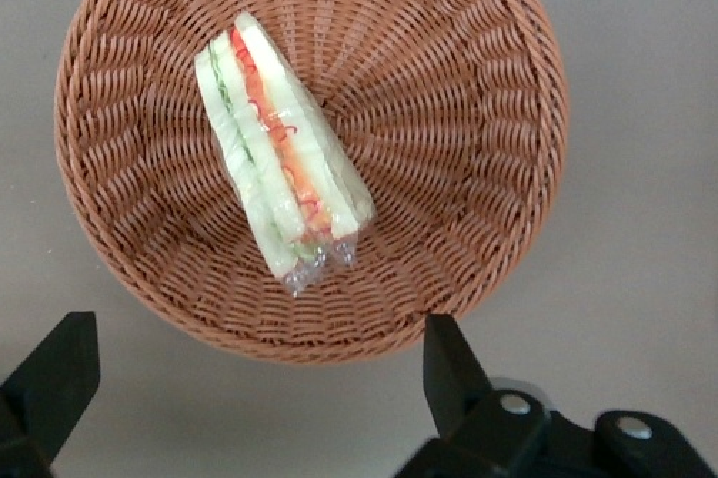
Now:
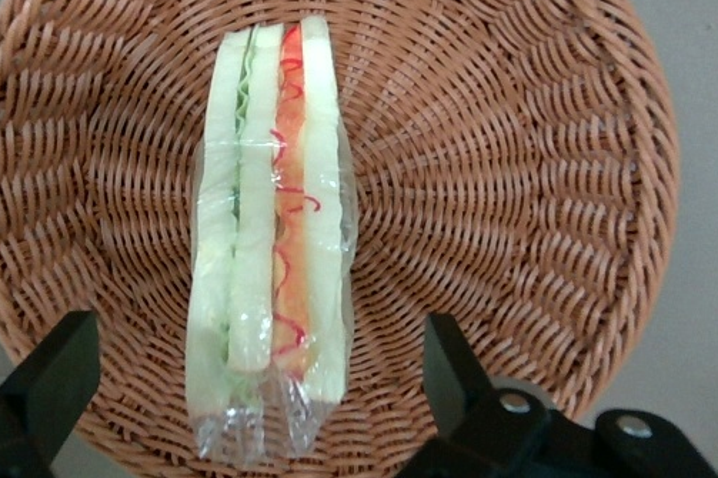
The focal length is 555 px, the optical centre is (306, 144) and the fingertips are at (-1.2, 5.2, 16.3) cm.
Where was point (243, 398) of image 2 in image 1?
[301, 254]
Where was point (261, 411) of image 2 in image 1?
[315, 256]
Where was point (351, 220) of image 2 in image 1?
[320, 128]
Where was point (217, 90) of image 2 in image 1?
[206, 94]
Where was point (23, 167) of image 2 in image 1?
[110, 173]
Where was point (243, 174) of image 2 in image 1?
[244, 135]
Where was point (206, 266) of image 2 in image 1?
[247, 196]
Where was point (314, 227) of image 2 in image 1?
[298, 142]
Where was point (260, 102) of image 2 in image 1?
[234, 86]
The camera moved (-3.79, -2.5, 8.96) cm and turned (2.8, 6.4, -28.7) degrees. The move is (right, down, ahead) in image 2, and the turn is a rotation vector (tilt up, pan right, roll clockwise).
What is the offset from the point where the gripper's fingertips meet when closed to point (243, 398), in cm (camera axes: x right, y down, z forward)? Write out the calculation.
Same point in image 1: (301, 254)
Lens distortion: small
Corrected for the turn = (301, 254) rotated by (-2.8, -6.4, 28.7) degrees = (180, 251)
Shift in y = 251 − 398 = -147 px
Pixels from centre = 251 − 144 = 107 px
Depth = (focal length × move down − pixels from centre × move ahead) / shift = (555 × (-2.5) − 107 × 8.96) / (-147) = (-1387.5 − 958.72) / (-147) = -2346.22 / (-147) = 16.0 cm
Right of the camera = (x − centre x) × depth / focal length = (243 − 306) × 16.0 / 555 = -1.8 cm
Down from the camera = (y − centre y) × depth / focal length = (398 − 144) × 16.0 / 555 = 7.3 cm
From the fingertips = (right, down, depth) − fingertips = (-1.8, 7.3, 16.0) − (-1.2, 5.2, 16.3) = (-0.6, 2.1, -0.3) cm
Between the fingers? no
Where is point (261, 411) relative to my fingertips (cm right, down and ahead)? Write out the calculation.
Same point in image 1: (315, 256)
Lens distortion: small
Corrected for the turn = (315, 256) rotated by (-2.8, -6.4, 28.7) degrees = (192, 260)
Shift in y = 260 − 411 = -151 px
Pixels from centre = 260 − 144 = 116 px
Depth = (focal length × move down − pixels from centre × move ahead) / shift = (555 × (-2.5) − 116 × 8.96) / (-151) = (-1387.5 − 1039.36) / (-151) = -2426.86 / (-151) = 16.1 cm
Right of the camera = (x − centre x) × depth / focal length = (261 − 306) × 16.1 / 555 = -1.3 cm
Down from the camera = (y − centre y) × depth / focal length = (411 − 144) × 16.1 / 555 = 7.7 cm
From the fingertips = (right, down, depth) − fingertips = (-1.3, 7.7, 16.1) − (-1.2, 5.2, 16.3) = (-0.1, 2.5, -0.2) cm
Between the fingers? no
